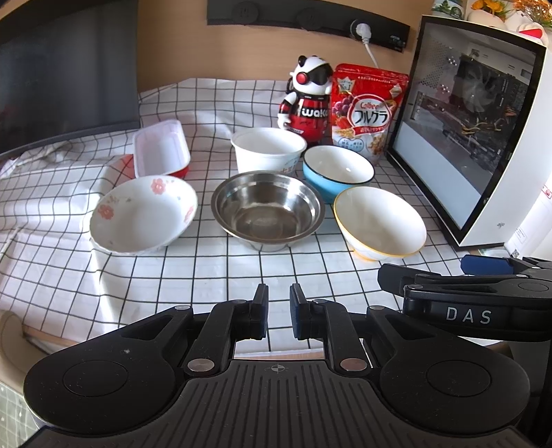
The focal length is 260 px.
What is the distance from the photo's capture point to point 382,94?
0.522 m

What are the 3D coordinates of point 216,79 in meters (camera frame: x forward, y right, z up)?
(0.553, -0.145, 0.356)

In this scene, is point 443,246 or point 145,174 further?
point 145,174

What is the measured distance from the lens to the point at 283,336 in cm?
29.6

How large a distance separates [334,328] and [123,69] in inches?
23.03

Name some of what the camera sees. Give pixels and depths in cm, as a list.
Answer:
- white PC case [477,137]: 35.4 cm
- cereal bag [368,113]: 54.3 cm
- blue bowl [338,172]: 51.5 cm
- panda robot toy [307,99]: 50.9 cm
- flowered white bowl [143,213]: 41.6 cm
- yellow-rimmed white bowl [380,222]: 42.1 cm

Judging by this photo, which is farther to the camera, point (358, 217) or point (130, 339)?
point (358, 217)

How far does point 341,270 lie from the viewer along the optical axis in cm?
37.9

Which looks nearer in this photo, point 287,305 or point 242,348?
point 242,348

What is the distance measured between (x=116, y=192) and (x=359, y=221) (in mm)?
435

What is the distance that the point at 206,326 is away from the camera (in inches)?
3.12

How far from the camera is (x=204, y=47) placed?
0.494m

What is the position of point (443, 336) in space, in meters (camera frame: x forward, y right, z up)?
(0.064, 0.054, -0.036)

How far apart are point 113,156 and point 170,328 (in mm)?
579

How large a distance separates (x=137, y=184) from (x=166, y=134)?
18.4 cm

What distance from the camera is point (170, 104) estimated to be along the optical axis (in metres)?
0.550

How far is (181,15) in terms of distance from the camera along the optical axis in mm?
426

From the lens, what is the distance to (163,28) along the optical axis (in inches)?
17.30
